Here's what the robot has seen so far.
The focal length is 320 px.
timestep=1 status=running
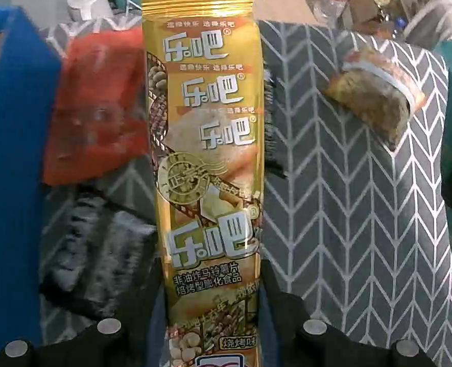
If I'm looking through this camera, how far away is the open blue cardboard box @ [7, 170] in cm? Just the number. 17.7
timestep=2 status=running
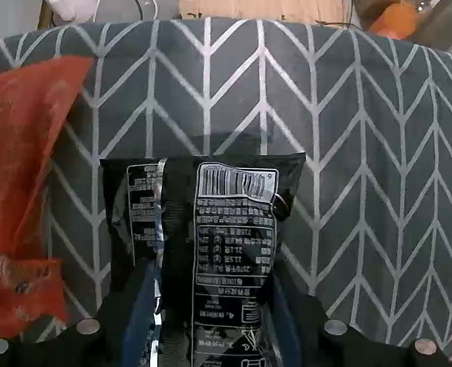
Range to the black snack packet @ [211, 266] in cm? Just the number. 11.0
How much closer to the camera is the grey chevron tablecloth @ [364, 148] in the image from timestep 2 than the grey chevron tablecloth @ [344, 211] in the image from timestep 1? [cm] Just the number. 11.4
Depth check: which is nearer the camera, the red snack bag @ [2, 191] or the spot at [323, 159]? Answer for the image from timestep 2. red snack bag @ [2, 191]
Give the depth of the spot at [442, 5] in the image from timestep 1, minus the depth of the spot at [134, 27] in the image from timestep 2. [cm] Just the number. 53.5
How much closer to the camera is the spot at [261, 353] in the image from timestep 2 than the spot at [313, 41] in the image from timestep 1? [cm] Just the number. 18.7
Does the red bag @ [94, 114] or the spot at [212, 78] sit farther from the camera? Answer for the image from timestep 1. red bag @ [94, 114]
